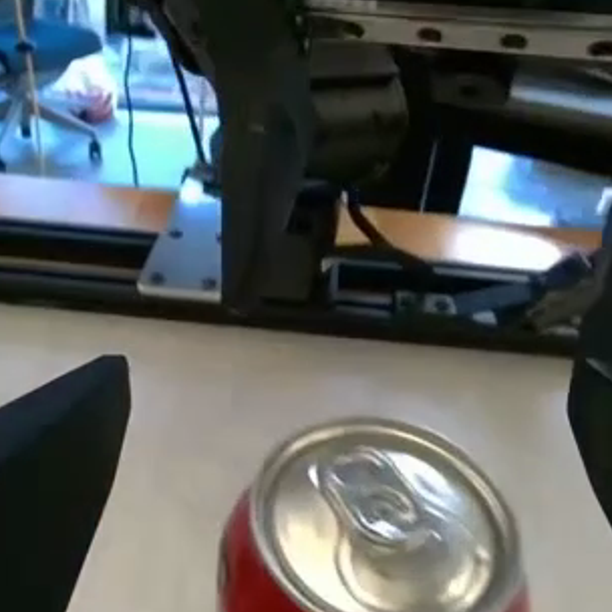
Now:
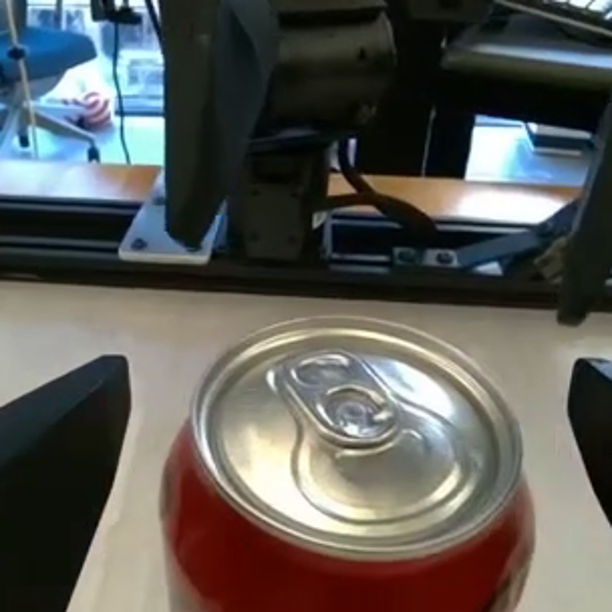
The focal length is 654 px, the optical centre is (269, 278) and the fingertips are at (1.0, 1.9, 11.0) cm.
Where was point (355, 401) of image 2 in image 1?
[386, 502]
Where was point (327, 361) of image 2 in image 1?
[362, 461]
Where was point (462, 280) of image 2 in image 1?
[459, 329]
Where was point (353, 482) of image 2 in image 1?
[385, 577]
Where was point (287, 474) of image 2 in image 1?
[331, 568]
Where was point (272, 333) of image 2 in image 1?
[315, 427]
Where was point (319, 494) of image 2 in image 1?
[358, 587]
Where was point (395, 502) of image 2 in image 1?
[420, 597]
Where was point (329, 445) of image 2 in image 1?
[365, 543]
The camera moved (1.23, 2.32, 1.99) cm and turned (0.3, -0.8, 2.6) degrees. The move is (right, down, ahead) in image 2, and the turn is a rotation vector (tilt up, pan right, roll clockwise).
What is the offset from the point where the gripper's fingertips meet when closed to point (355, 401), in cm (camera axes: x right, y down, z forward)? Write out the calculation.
In image 1: (386, 502)
Lens distortion: small
Corrected for the turn = (386, 502) rotated by (-0.3, 0.8, -2.6) degrees = (406, 501)
Parallax in y = 501 - 401 = 100 px
Pixels from centre = 501 - 278 = 223 px
Depth = (focal length × move down - pixels from centre × move ahead) / parallax = (654 × 2.32 - 223 × 1.99) / 100 = (1517.28 - 443.77) / 100 = 1073.51 / 100 = 10.7 cm
Right of the camera = (x - centre x) × depth / focal length = (355 - 269) × 10.7 / 654 = 1.4 cm
Down from the camera = (y - centre y) × depth / focal length = (401 - 278) × 10.7 / 654 = 2.0 cm
From the fingertips = (right, down, depth) - fingertips = (1.4, 2.0, 10.7) - (1.0, 1.9, 11.0) = (0.4, 0.1, -0.3) cm
If I closed now, would that point be between the fingertips? yes
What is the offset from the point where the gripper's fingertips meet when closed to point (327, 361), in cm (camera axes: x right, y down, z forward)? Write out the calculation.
In image 1: (362, 461)
Lens distortion: small
Corrected for the turn = (362, 461) rotated by (-0.3, 0.8, -2.6) degrees = (380, 460)
Parallax in y = 460 - 361 = 99 px
Pixels from centre = 460 - 278 = 182 px
Depth = (focal length × move down - pixels from centre × move ahead) / parallax = (654 × 2.32 - 182 × 1.99) / 99 = (1517.28 - 362.18) / 99 = 1155.1 / 99 = 11.7 cm
Right of the camera = (x - centre x) × depth / focal length = (327 - 269) × 11.7 / 654 = 1.0 cm
Down from the camera = (y - centre y) × depth / focal length = (361 - 278) × 11.7 / 654 = 1.5 cm
From the fingertips = (right, down, depth) - fingertips = (1.0, 1.5, 11.7) - (1.0, 1.9, 11.0) = (0.0, -0.4, 0.7) cm
If I closed now, would that point be between the fingertips? maybe
